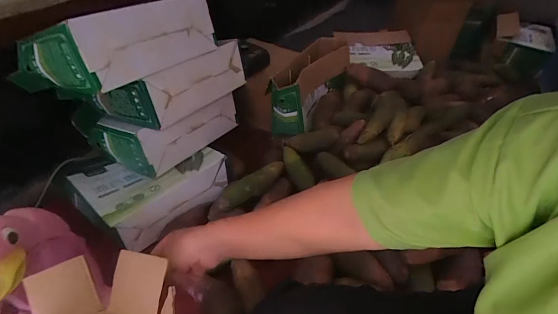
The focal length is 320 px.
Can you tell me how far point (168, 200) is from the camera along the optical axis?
2.870 feet

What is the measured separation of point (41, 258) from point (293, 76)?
3.372 feet

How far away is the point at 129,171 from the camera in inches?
37.29

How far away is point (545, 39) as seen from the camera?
160.1 centimetres

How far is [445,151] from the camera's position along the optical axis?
273 mm

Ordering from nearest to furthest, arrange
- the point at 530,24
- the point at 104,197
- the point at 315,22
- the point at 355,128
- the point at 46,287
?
the point at 46,287 < the point at 104,197 < the point at 355,128 < the point at 530,24 < the point at 315,22

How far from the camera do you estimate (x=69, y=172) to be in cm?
97.0

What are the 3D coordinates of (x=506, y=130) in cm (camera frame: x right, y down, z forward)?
(16.6, -2.0, 23.6)

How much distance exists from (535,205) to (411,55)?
4.629 feet

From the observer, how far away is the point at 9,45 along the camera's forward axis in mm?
783

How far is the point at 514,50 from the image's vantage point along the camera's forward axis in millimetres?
1547

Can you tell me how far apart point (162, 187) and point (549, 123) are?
0.826 metres

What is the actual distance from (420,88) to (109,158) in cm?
116.6

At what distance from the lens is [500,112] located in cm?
24.8

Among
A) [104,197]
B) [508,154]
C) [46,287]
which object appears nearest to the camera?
[508,154]

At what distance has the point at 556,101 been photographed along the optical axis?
0.219m

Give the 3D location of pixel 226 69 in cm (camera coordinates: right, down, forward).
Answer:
(-15.7, -26.1, 96.1)

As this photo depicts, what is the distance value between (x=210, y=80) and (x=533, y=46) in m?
1.641

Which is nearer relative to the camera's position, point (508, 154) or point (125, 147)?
point (508, 154)

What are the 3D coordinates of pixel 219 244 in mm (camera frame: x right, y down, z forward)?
(-75, 110, 405)

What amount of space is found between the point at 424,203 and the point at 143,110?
2.271ft

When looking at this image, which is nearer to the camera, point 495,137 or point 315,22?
point 495,137

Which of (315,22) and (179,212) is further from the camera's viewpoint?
(315,22)
